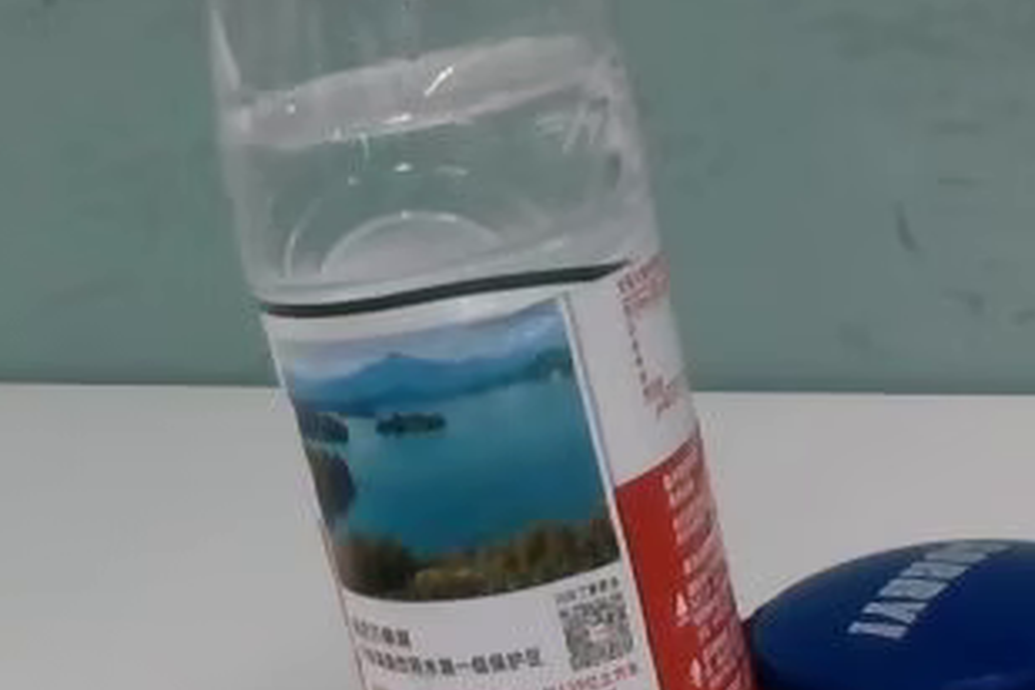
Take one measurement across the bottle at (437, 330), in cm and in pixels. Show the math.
Real size ≈ 6.0 cm
Edge pixels: (278, 365), (668, 281)
Apparent size = √((668 - 278)² + (365 - 281)²) = 399 px
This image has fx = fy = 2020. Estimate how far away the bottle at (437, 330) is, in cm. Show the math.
Distance from the camera = focal length × real size / apparent size = 2020 × 6.0 / 399 = 30.4 cm
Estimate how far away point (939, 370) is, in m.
0.586
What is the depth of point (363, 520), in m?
0.305
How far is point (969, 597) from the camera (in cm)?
36.0
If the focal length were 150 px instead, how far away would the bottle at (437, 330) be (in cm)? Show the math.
Distance from the camera = focal length × real size / apparent size = 150 × 6.0 / 399 = 2.3 cm
